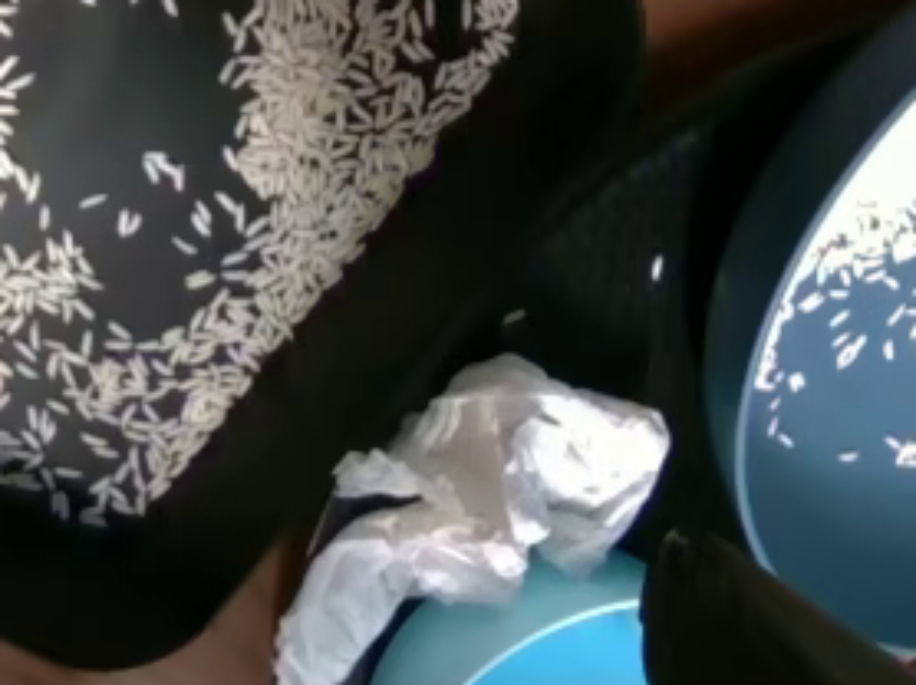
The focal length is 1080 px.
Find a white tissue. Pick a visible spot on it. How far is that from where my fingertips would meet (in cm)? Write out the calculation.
Where the fingertips would meet: at (307, 592), depth ≈ 9.5 cm
White tissue: at (525, 459), depth ≈ 24.5 cm
Forward = object depth − fingertip depth = 24.5 − 9.5 = 15.0 cm
Right of the fingertips ≈ 4.8 cm
Down from the fingertips ≈ 2.3 cm
Straight-line distance = √(forward² + right² + down²) = √(15.0² + 4.8² + 2.3²) = 15.9 cm
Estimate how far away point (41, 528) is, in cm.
25.1
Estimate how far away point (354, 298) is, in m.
0.25
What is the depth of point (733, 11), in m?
0.27
